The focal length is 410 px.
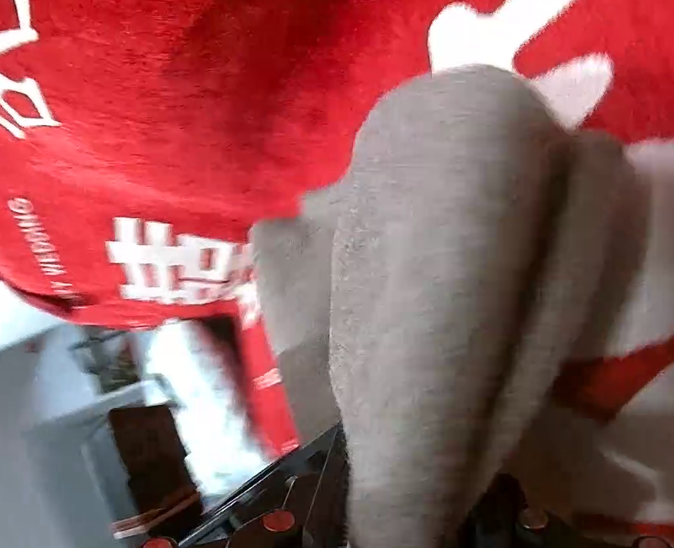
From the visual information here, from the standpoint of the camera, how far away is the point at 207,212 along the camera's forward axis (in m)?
0.522

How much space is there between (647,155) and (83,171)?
450 mm

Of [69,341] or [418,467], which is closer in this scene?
[418,467]

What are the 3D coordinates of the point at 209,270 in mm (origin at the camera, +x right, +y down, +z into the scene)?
(-231, -11, 717)

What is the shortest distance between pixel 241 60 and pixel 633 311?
27.4 cm

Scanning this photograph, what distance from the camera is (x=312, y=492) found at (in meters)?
0.087

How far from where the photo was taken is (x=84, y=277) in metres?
0.656

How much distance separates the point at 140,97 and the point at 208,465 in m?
1.031

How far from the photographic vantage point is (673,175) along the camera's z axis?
9.3cm

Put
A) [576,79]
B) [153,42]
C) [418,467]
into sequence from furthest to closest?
[153,42]
[576,79]
[418,467]

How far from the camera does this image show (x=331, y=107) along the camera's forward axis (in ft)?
1.070

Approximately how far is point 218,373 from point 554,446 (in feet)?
3.109

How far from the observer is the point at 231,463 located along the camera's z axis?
0.986 m

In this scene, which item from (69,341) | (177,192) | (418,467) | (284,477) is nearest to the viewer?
(418,467)

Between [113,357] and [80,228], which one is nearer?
[80,228]

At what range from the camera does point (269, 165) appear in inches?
16.11

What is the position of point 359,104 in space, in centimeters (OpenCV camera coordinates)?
(1.3, -12.8, 29.0)

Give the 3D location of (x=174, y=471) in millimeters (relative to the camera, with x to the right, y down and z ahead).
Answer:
(-103, 114, 215)

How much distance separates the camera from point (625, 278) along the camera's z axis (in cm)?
10.8

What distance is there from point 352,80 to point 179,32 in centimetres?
13.0

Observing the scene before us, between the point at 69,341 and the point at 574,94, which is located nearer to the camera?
the point at 574,94

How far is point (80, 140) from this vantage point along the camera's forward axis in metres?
0.301

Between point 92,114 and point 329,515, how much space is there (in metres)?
0.336
